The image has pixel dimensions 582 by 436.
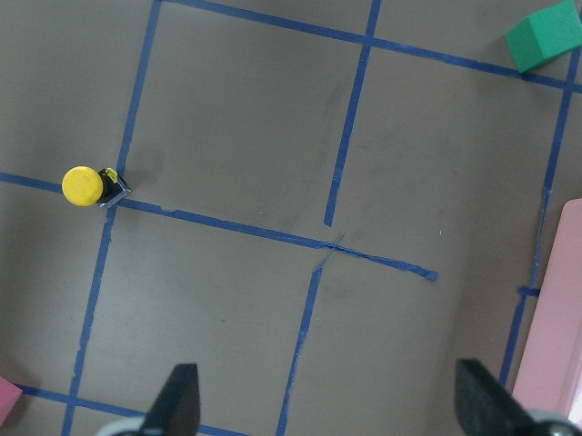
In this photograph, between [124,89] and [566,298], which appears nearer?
[566,298]

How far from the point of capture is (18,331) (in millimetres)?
486

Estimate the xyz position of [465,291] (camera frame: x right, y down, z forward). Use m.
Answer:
(0.198, 0.082, 0.483)

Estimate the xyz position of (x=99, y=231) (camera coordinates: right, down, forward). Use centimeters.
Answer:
(-22.0, 1.4, 48.3)

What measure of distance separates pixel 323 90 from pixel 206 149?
148 mm

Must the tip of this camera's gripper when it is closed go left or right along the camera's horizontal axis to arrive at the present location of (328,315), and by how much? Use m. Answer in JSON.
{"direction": "right", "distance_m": 0.030}

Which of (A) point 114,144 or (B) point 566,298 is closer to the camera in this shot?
(B) point 566,298

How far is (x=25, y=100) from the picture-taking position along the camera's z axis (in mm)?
479

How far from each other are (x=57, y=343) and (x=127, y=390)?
97mm

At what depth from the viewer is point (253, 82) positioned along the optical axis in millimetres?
477

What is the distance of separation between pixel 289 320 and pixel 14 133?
1.249ft

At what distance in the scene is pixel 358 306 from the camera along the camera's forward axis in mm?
484

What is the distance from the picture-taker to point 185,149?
480 millimetres

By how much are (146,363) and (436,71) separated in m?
0.471

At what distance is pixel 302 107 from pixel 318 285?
0.668 feet

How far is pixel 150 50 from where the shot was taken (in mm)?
477

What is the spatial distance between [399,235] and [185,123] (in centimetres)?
27.6

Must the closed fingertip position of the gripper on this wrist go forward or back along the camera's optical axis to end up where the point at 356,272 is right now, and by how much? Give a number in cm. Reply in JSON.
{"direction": "forward", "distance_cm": 32.3}

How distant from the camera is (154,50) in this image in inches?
18.77

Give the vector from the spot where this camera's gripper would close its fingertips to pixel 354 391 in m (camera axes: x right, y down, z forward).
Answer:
(0.059, 0.141, 0.326)

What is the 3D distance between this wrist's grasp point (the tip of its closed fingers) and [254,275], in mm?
328

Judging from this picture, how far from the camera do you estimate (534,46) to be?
1.433 ft

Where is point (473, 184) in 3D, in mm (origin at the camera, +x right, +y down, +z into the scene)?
(206, -39, 480)

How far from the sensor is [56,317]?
0.486 meters
